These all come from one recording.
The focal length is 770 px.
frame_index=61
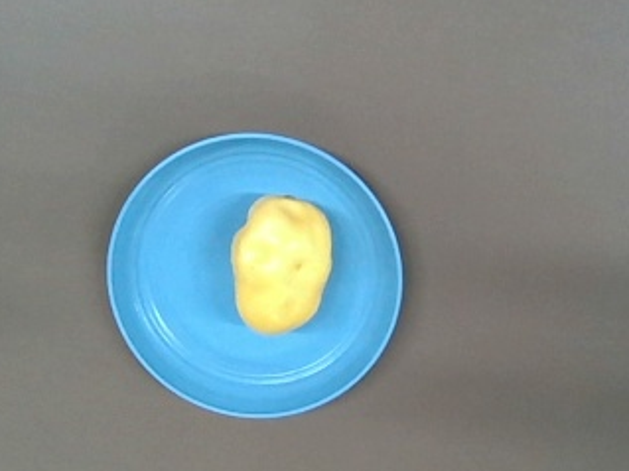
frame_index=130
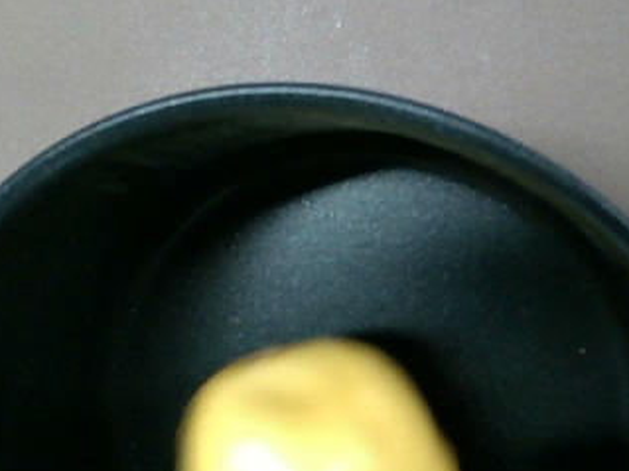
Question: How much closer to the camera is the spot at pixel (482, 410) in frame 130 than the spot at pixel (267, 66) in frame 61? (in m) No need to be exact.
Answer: 0.31 meters.

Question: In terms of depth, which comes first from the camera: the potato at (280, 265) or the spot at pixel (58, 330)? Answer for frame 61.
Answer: The potato at (280, 265).

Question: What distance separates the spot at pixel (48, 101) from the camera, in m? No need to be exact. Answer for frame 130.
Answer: About 0.23 meters.

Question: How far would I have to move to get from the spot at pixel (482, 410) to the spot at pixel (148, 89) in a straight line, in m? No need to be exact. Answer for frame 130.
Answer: About 0.13 meters.

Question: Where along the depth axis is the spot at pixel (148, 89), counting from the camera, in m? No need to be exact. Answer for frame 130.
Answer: About 0.22 meters.

